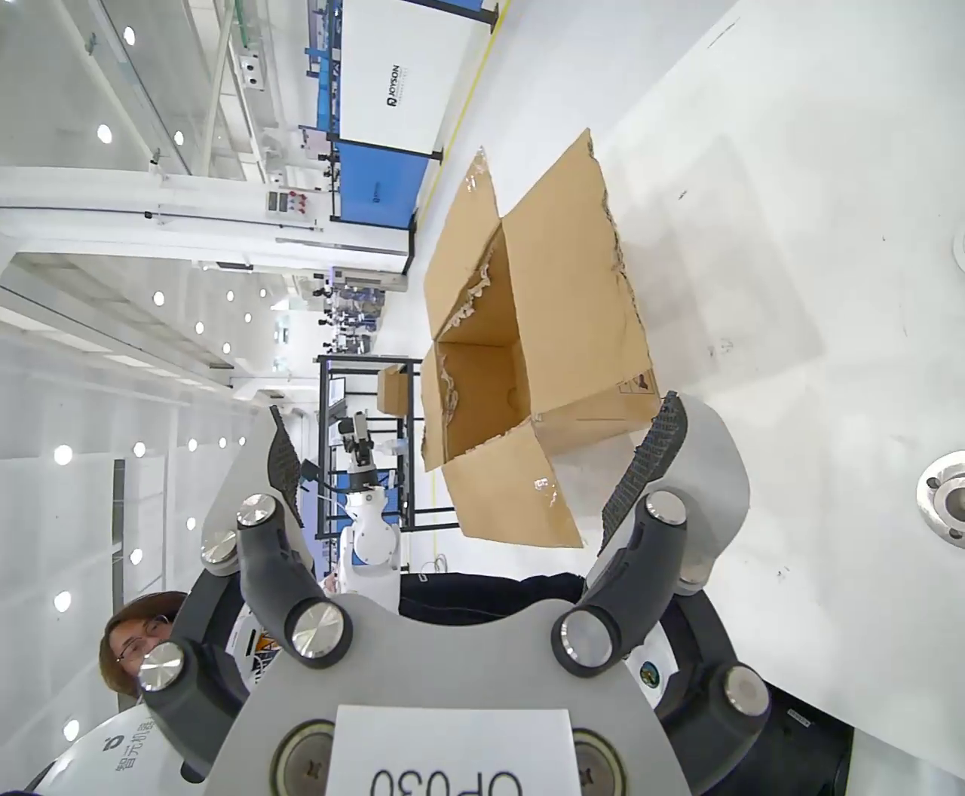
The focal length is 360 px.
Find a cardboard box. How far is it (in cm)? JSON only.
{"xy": [393, 382], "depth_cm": 164.5}
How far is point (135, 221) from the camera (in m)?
3.979
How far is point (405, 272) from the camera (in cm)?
534.5
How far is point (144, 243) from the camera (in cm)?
404.4
